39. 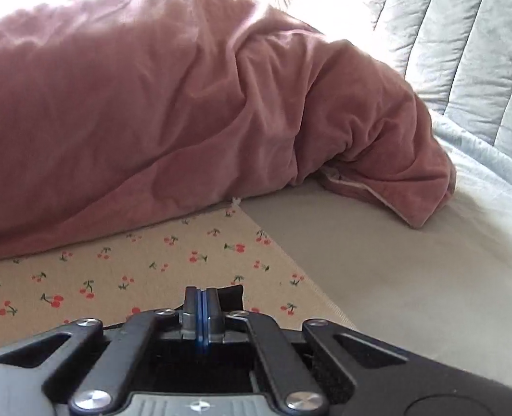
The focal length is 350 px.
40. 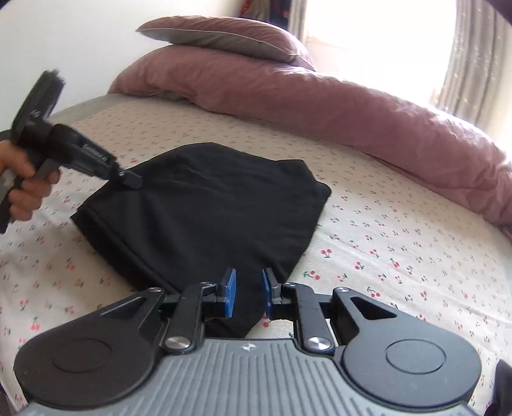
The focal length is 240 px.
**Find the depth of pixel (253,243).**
24.6 centimeters

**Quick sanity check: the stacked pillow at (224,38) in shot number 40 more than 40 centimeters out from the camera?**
yep

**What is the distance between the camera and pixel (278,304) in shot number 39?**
25.3 centimeters

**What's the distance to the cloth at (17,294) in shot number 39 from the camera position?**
21.7 centimeters

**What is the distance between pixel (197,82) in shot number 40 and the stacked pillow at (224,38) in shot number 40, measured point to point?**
19.4 centimeters

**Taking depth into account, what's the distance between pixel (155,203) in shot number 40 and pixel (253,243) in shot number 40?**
12.4 centimeters

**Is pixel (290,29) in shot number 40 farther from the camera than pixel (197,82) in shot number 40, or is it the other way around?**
pixel (290,29) in shot number 40

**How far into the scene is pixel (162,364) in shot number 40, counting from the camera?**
4.8 centimeters

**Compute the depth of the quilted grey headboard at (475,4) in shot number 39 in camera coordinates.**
57.8 centimeters

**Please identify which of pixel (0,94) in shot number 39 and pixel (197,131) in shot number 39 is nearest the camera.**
pixel (0,94) in shot number 39

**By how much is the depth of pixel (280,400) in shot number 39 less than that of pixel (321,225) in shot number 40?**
26.7 centimeters

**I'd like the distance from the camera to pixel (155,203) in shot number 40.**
26.5 centimeters

